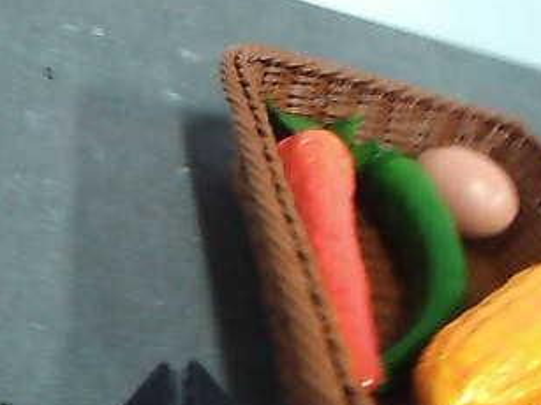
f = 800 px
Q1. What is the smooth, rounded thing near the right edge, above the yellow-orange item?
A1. A brown egg, possibly a toy

Q2. What's the camera's distance to the spot at <392, 249>? [millimetres] Return JSON.
A2. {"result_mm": 404}

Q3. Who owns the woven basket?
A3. The photo doesn't show who owns it, so I can't tell.

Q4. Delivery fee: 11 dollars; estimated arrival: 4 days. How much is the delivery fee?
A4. 11 dollars

Q5. what is distance of the point at <518, 353> to the camera
[millimetres] Return JSON.
A5. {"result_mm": 299}

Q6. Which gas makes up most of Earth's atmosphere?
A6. Nitrogen

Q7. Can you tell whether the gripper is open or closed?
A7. Not clearly; only dark tips show at the bottom edge

